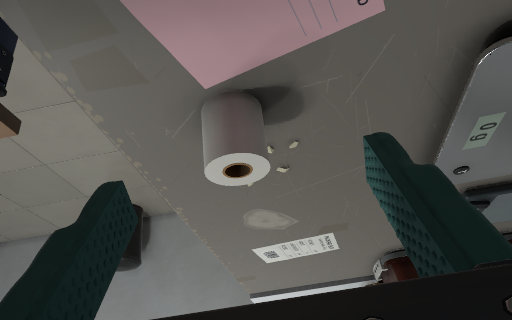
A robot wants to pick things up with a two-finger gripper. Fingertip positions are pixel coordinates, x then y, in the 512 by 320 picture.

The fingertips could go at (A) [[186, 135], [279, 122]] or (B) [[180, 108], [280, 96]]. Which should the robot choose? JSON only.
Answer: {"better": "A", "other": "misses"}

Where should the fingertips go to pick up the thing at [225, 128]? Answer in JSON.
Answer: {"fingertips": [[191, 144], [277, 136]]}

